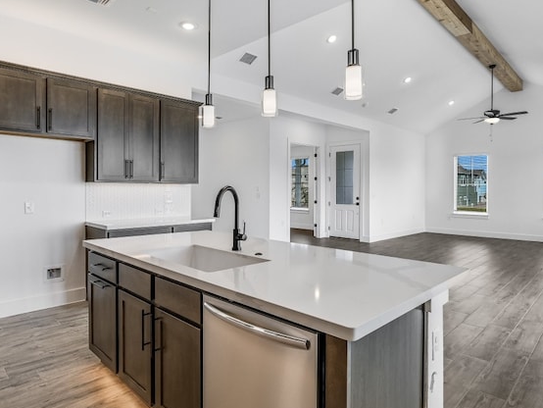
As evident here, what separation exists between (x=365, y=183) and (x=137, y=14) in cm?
634

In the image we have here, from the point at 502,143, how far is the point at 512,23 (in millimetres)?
4504

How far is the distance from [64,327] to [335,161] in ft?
23.4

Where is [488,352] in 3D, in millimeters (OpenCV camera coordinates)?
(1616, 1107, 2810)

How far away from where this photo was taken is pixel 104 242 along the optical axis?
2397 millimetres

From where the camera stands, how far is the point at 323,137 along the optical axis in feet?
29.7

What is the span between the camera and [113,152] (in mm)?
3830

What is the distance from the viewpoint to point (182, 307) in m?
1.60

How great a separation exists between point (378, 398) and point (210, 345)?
0.65 metres

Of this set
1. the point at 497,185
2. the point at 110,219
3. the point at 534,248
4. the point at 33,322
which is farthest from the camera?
the point at 497,185

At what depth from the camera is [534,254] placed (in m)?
7.04

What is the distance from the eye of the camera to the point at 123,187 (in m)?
4.21

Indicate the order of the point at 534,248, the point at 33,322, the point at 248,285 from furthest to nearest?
the point at 534,248
the point at 33,322
the point at 248,285

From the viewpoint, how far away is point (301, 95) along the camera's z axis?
20.9ft

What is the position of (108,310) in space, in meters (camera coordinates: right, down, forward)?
(-0.99, 0.64, 2.19)

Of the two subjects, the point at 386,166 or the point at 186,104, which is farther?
the point at 386,166

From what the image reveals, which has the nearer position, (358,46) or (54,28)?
(54,28)

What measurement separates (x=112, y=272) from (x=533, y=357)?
2.99 m

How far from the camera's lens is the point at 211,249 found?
2.25m

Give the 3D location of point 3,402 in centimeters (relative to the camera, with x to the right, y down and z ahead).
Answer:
(-153, 114, 206)

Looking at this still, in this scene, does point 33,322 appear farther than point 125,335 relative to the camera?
Yes

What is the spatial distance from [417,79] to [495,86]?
337 centimetres

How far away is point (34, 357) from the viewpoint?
261cm
